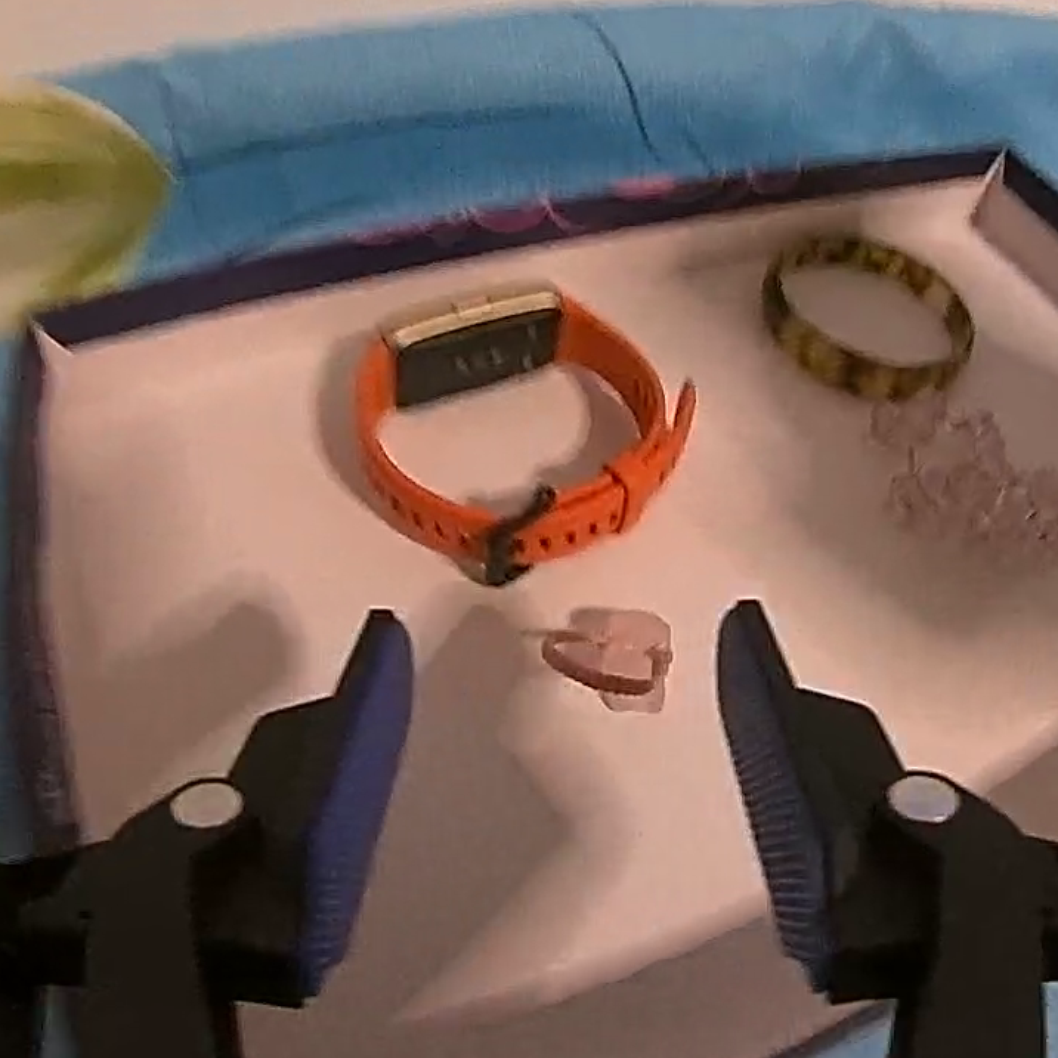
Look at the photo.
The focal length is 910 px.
The width across the orange watch works out to 2.6 inches.
The camera sees the orange watch at a depth of 8.0 inches.
